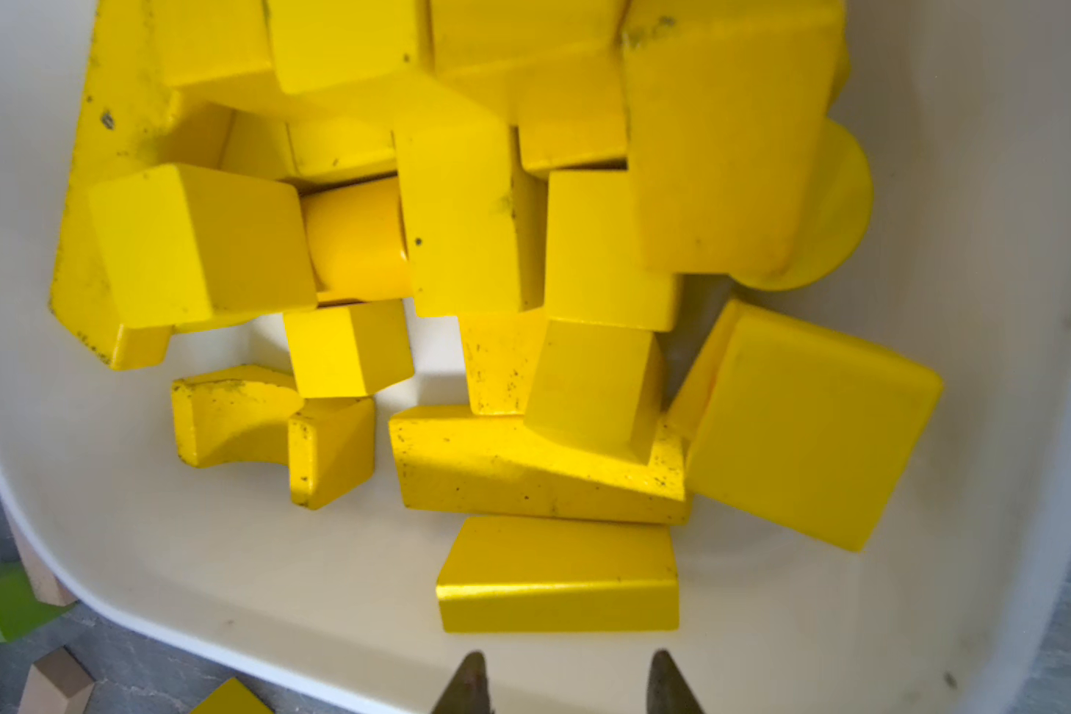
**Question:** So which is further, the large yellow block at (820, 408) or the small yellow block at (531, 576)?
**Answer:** Of the large yellow block at (820, 408) and the small yellow block at (531, 576), the more distant from the viewpoint is the small yellow block.

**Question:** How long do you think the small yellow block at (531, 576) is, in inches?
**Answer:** Measured end to end, the small yellow block at (531, 576) is approximately 2.4 inches.

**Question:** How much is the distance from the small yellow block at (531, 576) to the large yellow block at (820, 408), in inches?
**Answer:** Between the small yellow block at (531, 576) and the large yellow block at (820, 408), the distance is 3.1 inches.

